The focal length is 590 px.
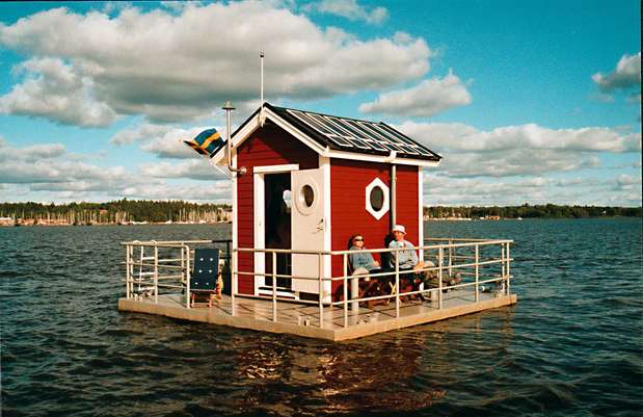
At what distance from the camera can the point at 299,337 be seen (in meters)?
10.3

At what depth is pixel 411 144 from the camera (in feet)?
47.6

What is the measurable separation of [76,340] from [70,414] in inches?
177

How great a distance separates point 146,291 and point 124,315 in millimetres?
1523

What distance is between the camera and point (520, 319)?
12.8 metres

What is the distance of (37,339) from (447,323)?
8187 mm

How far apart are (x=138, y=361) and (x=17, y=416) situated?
93.3 inches

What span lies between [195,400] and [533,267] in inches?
933

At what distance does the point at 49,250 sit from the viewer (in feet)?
163

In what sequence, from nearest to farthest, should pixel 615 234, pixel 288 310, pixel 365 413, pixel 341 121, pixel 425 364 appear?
pixel 365 413 → pixel 425 364 → pixel 288 310 → pixel 341 121 → pixel 615 234

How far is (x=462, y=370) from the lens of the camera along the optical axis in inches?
346

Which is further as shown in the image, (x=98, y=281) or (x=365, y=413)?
(x=98, y=281)

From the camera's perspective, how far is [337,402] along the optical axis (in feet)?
24.1

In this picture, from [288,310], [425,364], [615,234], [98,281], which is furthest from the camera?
[615,234]

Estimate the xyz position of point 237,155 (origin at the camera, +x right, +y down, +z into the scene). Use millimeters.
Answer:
(-1937, -1219, 13570)

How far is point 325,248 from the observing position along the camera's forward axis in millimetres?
11742

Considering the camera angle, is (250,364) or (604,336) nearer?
(250,364)

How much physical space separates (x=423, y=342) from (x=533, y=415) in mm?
3162

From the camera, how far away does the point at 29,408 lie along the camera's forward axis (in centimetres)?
765

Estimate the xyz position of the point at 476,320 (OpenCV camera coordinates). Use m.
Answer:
(3.19, 2.31, 12.16)

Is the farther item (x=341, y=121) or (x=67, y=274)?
(x=67, y=274)

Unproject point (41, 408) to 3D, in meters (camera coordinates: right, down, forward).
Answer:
(-3.63, 2.58, 7.62)

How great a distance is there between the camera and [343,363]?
29.3 feet
